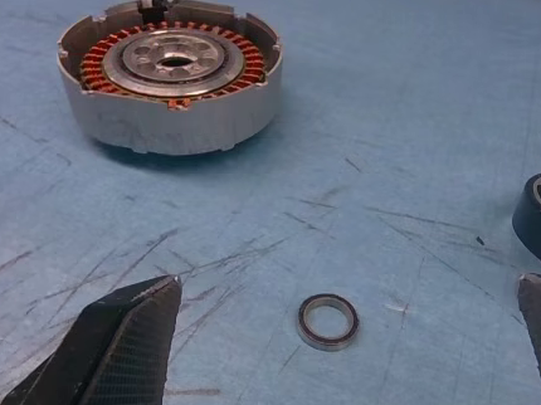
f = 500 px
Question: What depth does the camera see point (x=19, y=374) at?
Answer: The range from the camera to point (x=19, y=374) is 15.1 cm.

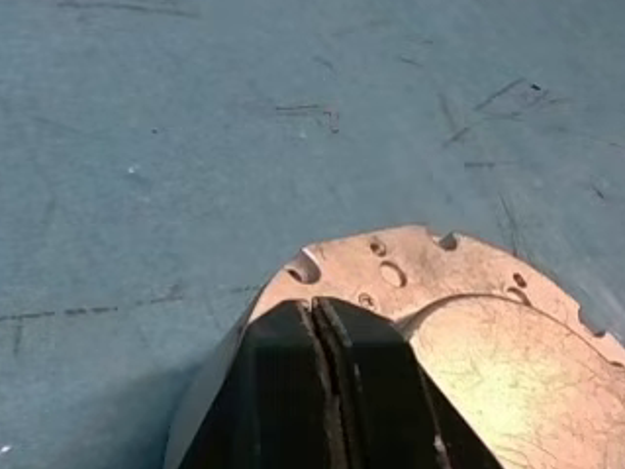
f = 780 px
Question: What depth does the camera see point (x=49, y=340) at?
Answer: The range from the camera to point (x=49, y=340) is 12.8 cm.

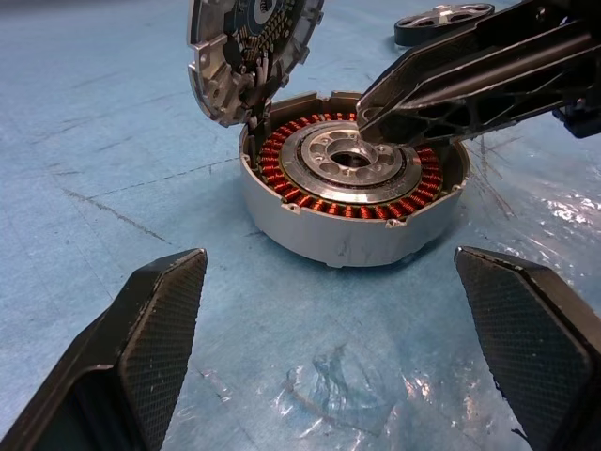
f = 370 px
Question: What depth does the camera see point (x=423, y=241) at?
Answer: The range from the camera to point (x=423, y=241) is 14.1 cm.

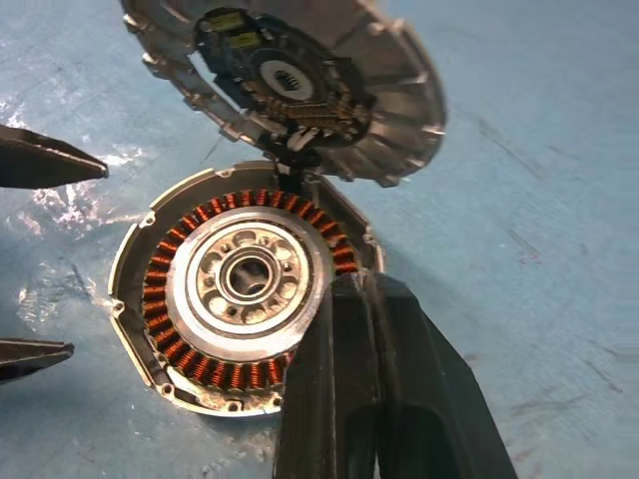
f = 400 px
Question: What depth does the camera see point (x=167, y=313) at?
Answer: The range from the camera to point (x=167, y=313) is 14.7 cm.

